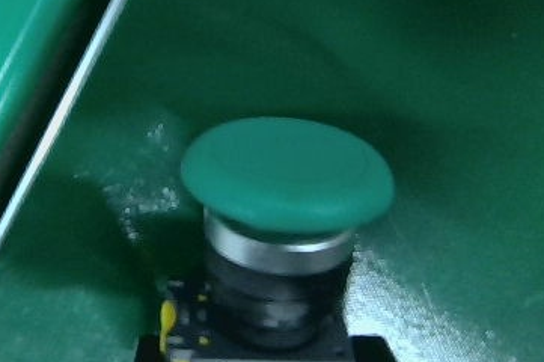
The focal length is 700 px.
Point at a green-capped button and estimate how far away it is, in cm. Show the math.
Location: (296, 177)
Edge pixels: (183, 176), (391, 176)
Size in the image = 391 - 183 = 208 px
True size ≈ 4.0 cm
Distance from the camera = focal length * true size / size in the image = 700 * 4.0 / 208 = 13.5 cm
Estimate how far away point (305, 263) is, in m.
0.133
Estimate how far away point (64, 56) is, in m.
0.188
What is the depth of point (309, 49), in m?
0.140
